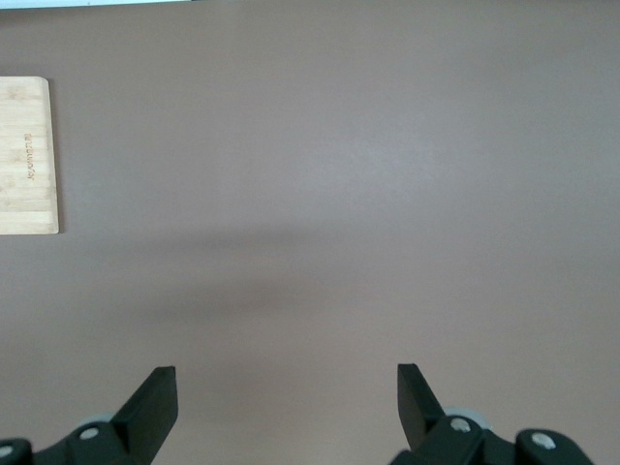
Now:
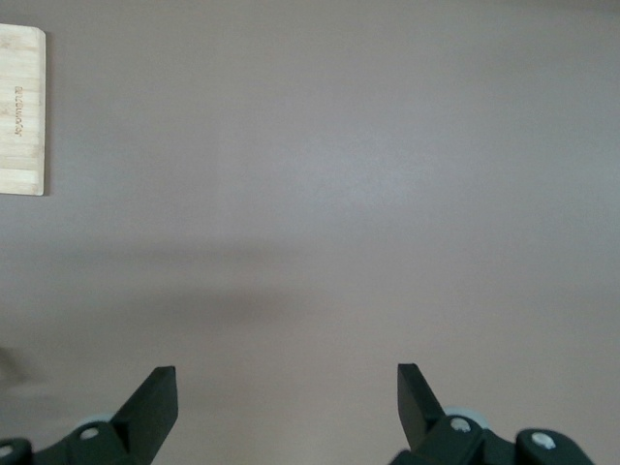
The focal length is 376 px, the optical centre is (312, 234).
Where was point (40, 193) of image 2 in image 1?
[55, 231]
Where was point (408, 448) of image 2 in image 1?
on the gripper
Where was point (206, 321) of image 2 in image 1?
[219, 341]
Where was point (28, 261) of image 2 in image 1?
[51, 295]
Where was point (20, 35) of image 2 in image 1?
[25, 85]
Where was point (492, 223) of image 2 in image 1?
[496, 228]
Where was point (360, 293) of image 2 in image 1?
[367, 306]
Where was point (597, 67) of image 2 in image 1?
[598, 59]
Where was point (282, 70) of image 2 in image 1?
[273, 93]
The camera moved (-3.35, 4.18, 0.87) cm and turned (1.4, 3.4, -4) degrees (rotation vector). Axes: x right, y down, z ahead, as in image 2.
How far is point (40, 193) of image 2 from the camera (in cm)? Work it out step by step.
Match in image 1: (55, 231)
Lens distortion: small
With the camera's turn undone = (55, 231) rotated by (-1.4, -3.4, 4) degrees = (22, 221)
Parallax in y = 221 − 193 = 28 px
Pixels from centre = 221 − 234 = -13 px
Depth = (focal length × move down − pixels from centre × move ahead) / parallax = (376 × 4.18 − (-13) × 0.87) / 28 = (1571.68 − (-11.31)) / 28 = 1582.99 / 28 = 56.5 cm
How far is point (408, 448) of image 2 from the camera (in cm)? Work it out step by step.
Match in image 1: it moves with the camera, so can't triangulate
Depth ≈ 62.1 cm
